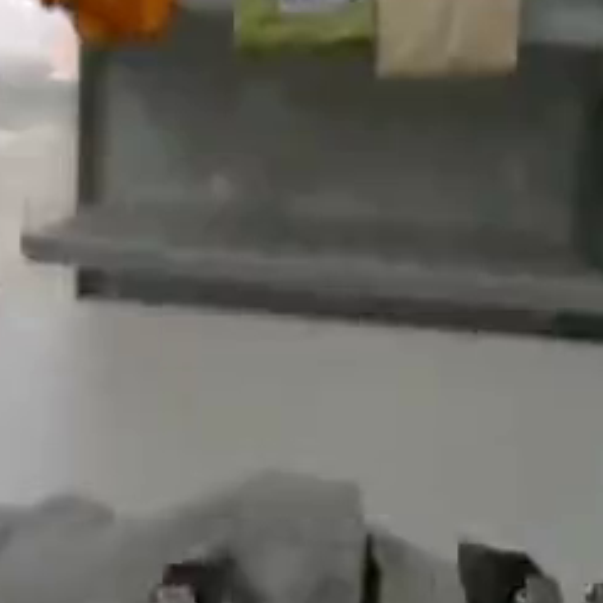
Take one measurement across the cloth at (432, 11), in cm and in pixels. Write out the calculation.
True size ~ 18.8 cm
Edges: (377, 11), (520, 11)
Size in the image = 520 - 377 = 143 px
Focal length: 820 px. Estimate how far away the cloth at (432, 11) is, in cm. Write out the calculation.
Depth = focal length * true size / size in the image = 820 * 18.8 / 143 = 107.8 cm
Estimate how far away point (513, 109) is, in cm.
144.8
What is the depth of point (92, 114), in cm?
147.9
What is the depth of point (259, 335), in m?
0.608
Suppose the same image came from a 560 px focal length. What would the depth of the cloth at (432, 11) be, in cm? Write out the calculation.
Depth = focal length * true size / size in the image = 560 * 18.8 / 143 = 73.6 cm
